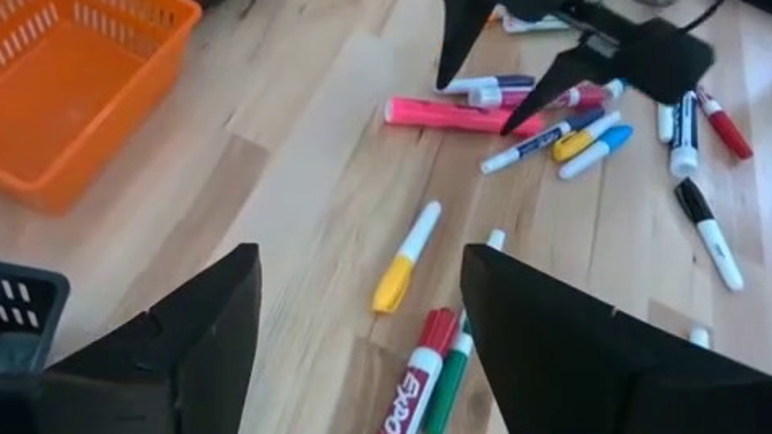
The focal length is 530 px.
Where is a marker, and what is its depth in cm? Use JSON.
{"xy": [688, 193], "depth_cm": 39.2}
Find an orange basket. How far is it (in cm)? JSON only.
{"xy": [26, 76], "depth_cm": 33.1}
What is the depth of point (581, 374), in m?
0.07
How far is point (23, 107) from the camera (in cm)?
31.8
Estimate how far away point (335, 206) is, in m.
0.33
